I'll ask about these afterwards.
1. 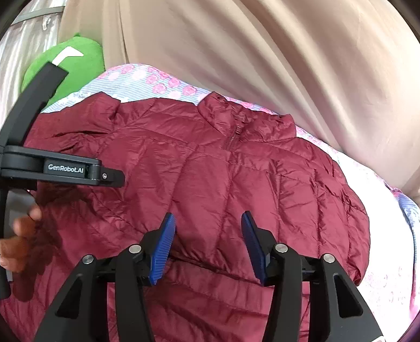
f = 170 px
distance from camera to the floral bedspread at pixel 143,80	36.3cm
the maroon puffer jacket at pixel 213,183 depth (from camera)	19.2cm
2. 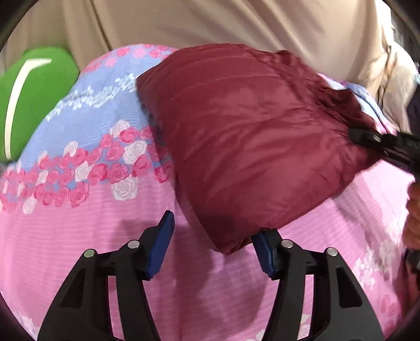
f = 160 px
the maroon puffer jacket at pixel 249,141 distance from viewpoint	11.6cm
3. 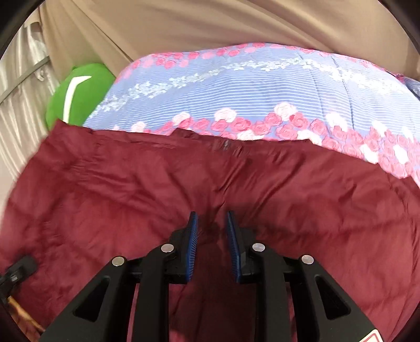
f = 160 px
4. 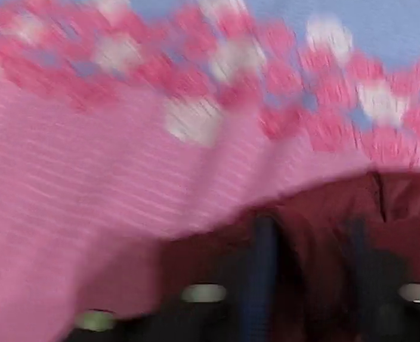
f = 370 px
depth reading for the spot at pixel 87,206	17.4cm
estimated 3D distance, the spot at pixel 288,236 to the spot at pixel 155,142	9.4cm
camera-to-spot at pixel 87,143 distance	19.7cm
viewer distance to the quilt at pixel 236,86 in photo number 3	26.4cm
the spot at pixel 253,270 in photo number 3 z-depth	6.6cm
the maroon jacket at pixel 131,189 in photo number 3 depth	15.6cm
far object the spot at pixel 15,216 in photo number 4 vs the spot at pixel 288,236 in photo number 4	the spot at pixel 15,216 in photo number 4
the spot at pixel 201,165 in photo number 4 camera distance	18.5cm
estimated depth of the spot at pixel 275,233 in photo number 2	8.6cm
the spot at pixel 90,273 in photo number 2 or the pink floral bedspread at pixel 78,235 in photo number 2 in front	the spot at pixel 90,273 in photo number 2
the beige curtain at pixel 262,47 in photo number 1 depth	25.4cm
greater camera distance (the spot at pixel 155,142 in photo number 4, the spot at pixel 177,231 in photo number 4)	the spot at pixel 155,142 in photo number 4
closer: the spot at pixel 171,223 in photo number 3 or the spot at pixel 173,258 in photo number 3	the spot at pixel 173,258 in photo number 3
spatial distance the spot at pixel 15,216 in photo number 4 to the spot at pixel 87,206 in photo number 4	4.3cm
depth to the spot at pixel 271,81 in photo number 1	30.1cm
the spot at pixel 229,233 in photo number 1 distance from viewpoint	15.4cm
